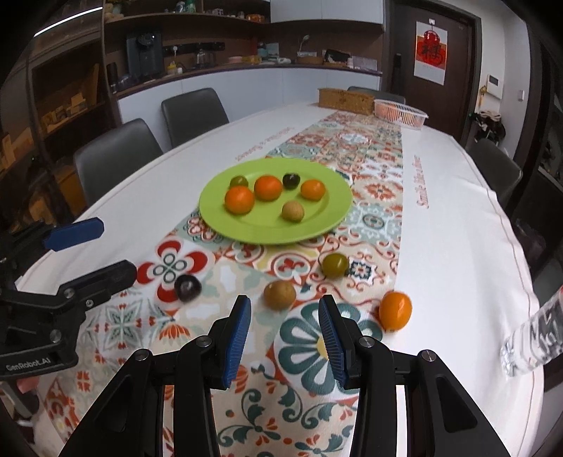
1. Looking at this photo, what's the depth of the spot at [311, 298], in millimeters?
Depth: 205 millimeters.
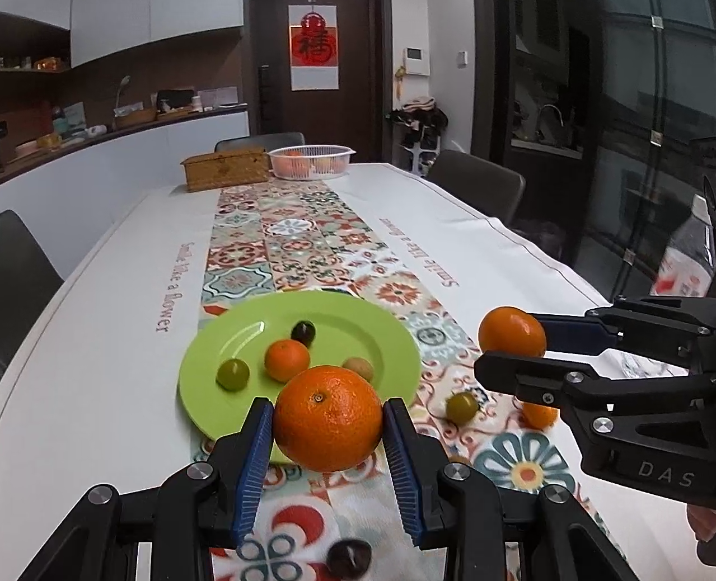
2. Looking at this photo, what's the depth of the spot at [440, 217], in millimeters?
Depth: 709 millimeters.
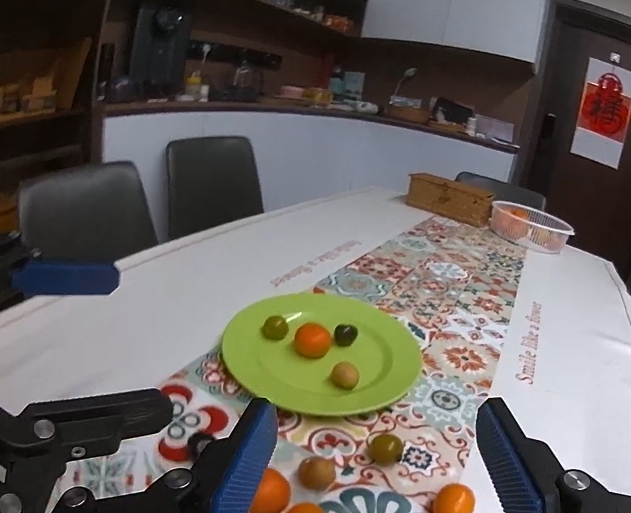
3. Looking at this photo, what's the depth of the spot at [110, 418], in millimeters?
Depth: 102 millimeters.
